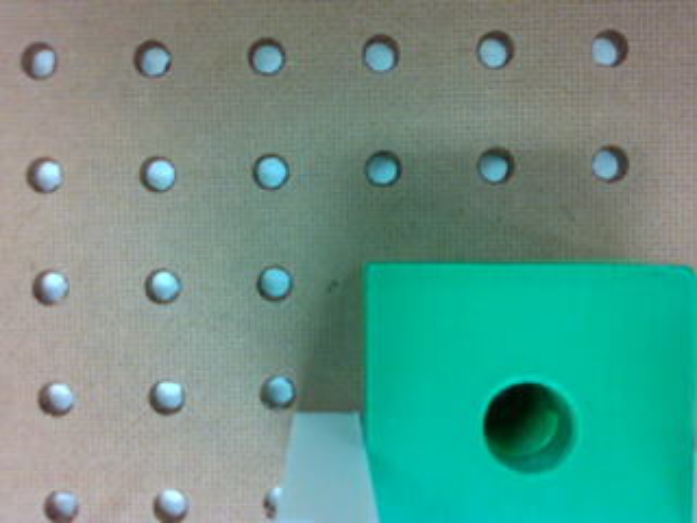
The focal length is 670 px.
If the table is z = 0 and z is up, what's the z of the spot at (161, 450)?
0 mm
